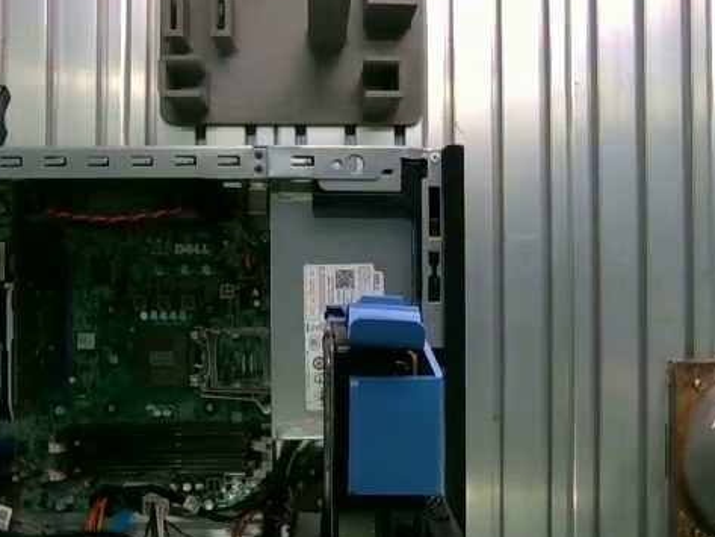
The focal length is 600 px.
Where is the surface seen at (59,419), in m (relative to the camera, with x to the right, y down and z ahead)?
(-0.226, 0.115, 0.443)

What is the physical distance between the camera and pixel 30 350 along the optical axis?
394 millimetres

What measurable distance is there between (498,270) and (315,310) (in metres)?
0.217

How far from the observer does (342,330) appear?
0.142 meters

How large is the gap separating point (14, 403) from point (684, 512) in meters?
0.507

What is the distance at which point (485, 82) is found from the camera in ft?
1.600

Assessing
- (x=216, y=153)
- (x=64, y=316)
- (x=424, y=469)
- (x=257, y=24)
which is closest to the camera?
(x=424, y=469)

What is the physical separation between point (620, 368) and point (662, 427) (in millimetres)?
60

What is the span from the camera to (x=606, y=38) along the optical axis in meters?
0.494

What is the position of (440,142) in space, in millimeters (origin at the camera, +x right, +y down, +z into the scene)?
(67, -101, 484)

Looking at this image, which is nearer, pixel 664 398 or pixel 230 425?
pixel 230 425

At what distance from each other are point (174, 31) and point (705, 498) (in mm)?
539

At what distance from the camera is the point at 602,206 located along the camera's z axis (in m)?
0.491

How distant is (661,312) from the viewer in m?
0.492

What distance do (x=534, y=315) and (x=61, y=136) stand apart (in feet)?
1.326

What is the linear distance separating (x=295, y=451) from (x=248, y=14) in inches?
13.45

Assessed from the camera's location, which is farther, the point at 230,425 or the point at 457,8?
the point at 457,8

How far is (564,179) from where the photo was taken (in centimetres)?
49.0

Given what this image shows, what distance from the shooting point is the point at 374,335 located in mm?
132

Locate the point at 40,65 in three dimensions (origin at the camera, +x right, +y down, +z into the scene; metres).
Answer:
(-0.252, -0.161, 0.465)

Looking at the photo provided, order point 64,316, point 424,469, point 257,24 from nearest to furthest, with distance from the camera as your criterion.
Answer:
point 424,469 → point 64,316 → point 257,24

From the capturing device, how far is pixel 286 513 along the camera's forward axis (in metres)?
0.439

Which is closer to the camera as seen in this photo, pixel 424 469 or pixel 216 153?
pixel 424 469
